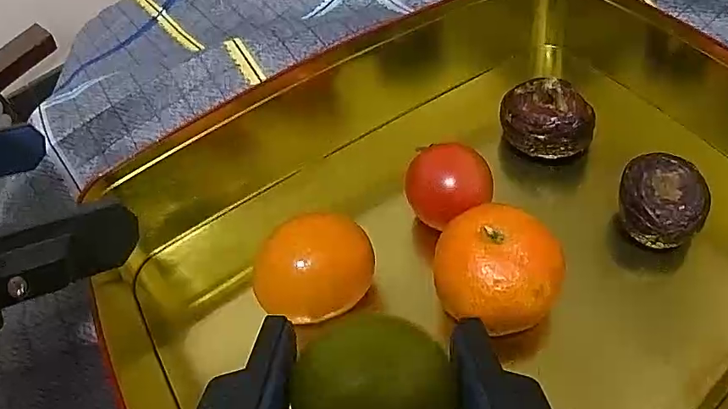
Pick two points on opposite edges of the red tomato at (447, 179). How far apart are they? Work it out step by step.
True span ≈ 3.0 cm
Edge pixels: (409, 202), (483, 158)
Apparent span = √((483 − 409)² + (202 − 158)²) = 86 px
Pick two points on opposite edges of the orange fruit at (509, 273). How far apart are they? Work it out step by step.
True span ≈ 3.9 cm
Edge pixels: (438, 242), (558, 295)
Apparent span = √((558 − 438)² + (295 − 242)²) = 131 px
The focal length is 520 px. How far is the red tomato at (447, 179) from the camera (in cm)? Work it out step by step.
Distance = focal length × true span ÷ apparent span = 520 × 3.0 ÷ 86 = 18.1 cm
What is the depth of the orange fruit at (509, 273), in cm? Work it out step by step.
Distance = focal length × true span ÷ apparent span = 520 × 3.9 ÷ 131 = 15.5 cm
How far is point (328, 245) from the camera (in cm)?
15.5
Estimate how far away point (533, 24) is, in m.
0.240
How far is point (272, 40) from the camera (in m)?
0.261
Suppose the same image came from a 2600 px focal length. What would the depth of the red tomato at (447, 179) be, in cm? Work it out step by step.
Distance = focal length × true span ÷ apparent span = 2600 × 3.0 ÷ 86 = 90.7 cm
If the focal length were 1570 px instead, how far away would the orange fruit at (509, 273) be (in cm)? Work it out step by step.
Distance = focal length × true span ÷ apparent span = 1570 × 3.9 ÷ 131 = 46.7 cm
